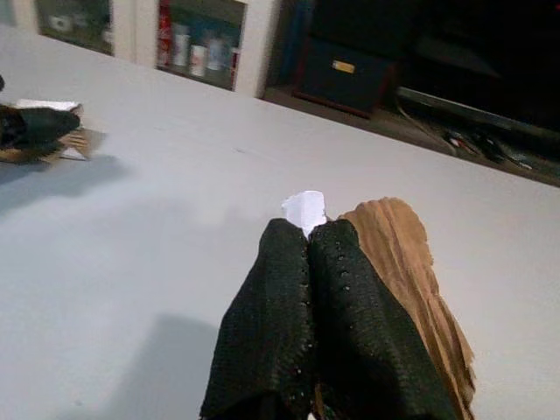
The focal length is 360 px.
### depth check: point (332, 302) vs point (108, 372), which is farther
point (108, 372)

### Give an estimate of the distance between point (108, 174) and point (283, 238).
257 mm

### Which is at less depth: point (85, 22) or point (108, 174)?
point (108, 174)

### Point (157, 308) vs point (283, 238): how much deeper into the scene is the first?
117 mm

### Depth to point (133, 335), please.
181 mm

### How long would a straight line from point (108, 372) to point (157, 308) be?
41 mm

